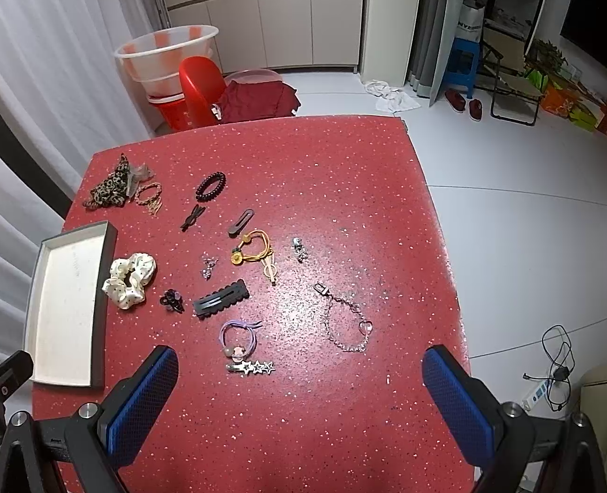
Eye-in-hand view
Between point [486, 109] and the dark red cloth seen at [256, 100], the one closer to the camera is the dark red cloth seen at [256, 100].
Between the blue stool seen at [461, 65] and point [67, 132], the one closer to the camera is point [67, 132].
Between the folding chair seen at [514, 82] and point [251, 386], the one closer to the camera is point [251, 386].
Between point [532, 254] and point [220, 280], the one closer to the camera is point [220, 280].
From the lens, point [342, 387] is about 33.4 centimetres away.
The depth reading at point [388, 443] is 29.4 centimetres.
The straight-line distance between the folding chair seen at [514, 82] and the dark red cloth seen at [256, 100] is 171.4 centimetres.
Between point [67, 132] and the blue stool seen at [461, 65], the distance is 211.2 centimetres.
